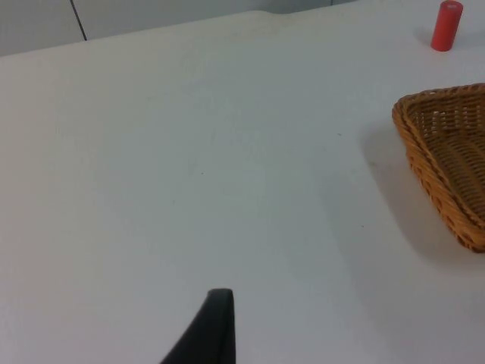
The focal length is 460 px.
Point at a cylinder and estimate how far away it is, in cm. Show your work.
Pixel: (446, 26)
Endpoints: (436, 23), (457, 28)
Size in pixels = √((457 − 436)² + (28 − 23)²) = 22 px
Actual size ≈ 2.9 cm
Distance = focal length × actual size ÷ size in pixels = 460 × 2.9 ÷ 22 = 60.6 cm
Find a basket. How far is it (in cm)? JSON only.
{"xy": [424, 162], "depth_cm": 44.7}
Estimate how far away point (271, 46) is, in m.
0.71
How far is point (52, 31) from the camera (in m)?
0.75
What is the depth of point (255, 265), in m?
0.46
